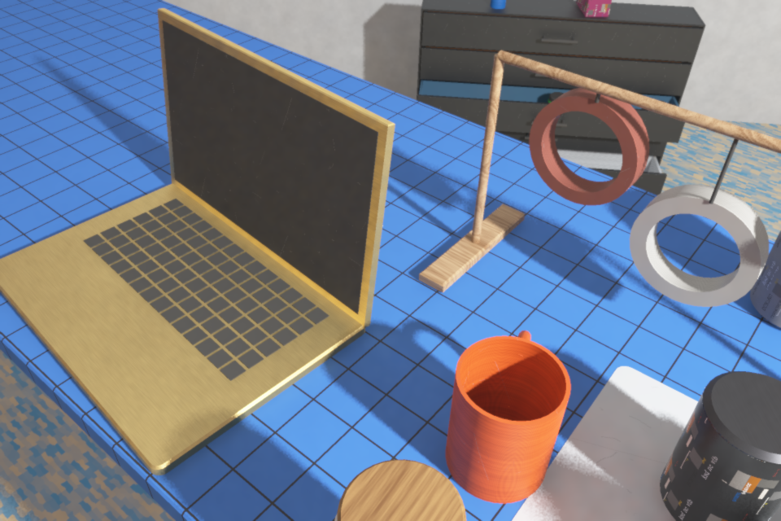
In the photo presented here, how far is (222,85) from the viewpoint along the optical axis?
0.646m

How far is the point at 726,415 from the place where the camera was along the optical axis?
0.432 metres

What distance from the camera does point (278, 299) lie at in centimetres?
64.5

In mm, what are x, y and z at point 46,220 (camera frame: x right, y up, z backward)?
(-385, 45, -753)

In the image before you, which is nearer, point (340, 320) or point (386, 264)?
point (340, 320)

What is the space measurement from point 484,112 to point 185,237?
62.83 inches

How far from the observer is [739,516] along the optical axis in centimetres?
45.1

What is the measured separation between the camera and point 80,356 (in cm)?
58.7

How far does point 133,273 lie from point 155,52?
0.572 metres

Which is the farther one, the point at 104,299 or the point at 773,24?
the point at 773,24

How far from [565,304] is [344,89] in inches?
20.41

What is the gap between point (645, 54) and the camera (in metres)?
2.090

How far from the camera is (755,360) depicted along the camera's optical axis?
61.7 cm

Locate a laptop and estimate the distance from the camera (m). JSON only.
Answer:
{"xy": [216, 252], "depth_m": 0.698}

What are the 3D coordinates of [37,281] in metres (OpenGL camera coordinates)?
(-0.346, -0.020, -0.659)

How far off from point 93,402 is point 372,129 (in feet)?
1.050

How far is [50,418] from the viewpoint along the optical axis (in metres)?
1.581

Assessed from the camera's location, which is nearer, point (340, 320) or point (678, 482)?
point (678, 482)
